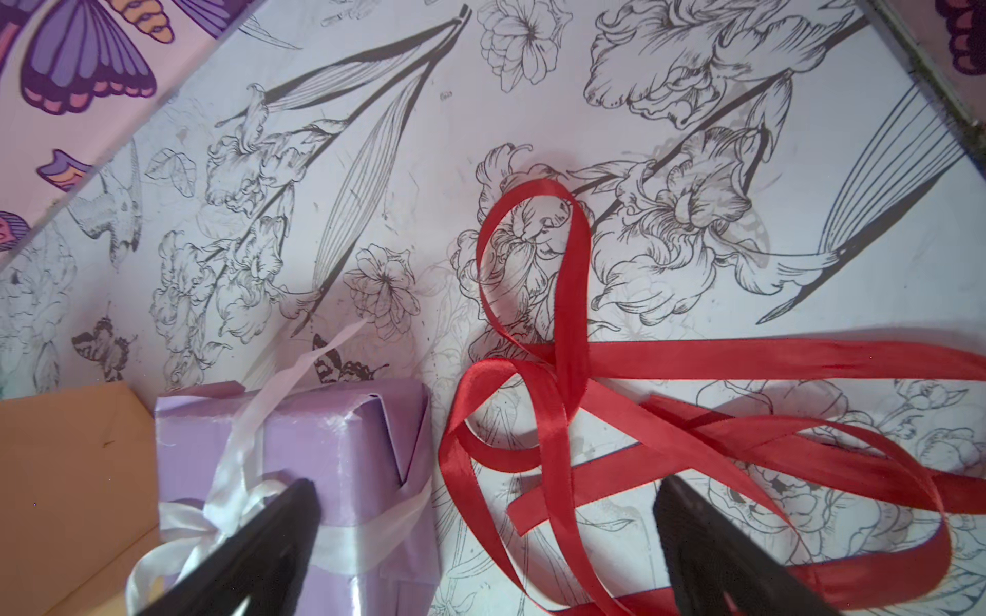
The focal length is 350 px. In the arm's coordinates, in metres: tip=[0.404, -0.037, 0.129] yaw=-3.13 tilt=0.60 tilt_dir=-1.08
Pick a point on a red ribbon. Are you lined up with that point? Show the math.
Red ribbon: at (565, 374)
Going straight down, the gripper lands at: (539, 414)
Error right in the image ~ 0.013 m
Error up in the image ~ 0.019 m
Image right, in the arm's axes = (cos(yaw), sin(yaw)) = (cos(-3.13), sin(-3.13)) = (-1.000, -0.012)
Image up, in the arm's axes = (-sin(yaw), cos(yaw)) = (0.012, -1.000)
Move = error right * image right + error up * image up = 0.013 * (-1.000, -0.012) + 0.019 * (0.012, -1.000) = (-0.013, -0.019) m
Target = tip + move = (0.404, -0.037) + (-0.013, -0.019) = (0.391, -0.056) m
Length of the move = sqrt((-0.013)**2 + (-0.019)**2) = 0.023 m
Lined up (within 0.02 m)? 0.023 >= 0.02, so no
